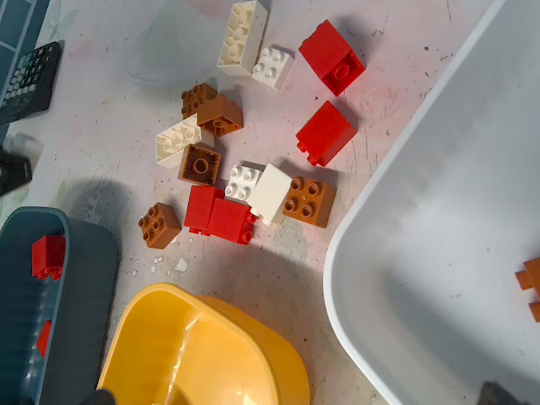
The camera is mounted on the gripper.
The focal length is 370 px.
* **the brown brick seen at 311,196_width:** 3.7 centimetres
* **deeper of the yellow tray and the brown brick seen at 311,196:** the yellow tray
